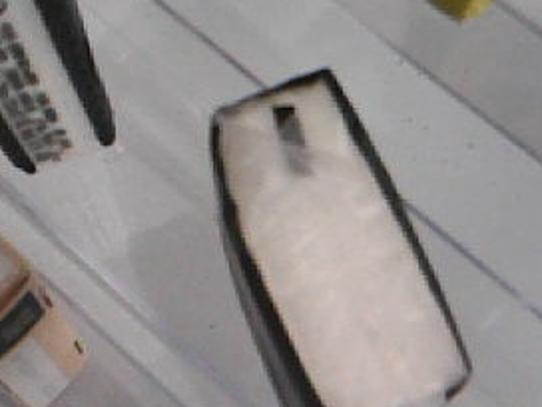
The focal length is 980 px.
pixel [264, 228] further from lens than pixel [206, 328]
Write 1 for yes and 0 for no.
0
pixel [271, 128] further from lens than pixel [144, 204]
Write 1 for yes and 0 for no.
0
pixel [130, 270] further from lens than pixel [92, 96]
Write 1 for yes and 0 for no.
1
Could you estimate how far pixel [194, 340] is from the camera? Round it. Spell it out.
eleven inches
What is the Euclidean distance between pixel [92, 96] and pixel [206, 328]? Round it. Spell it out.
four inches
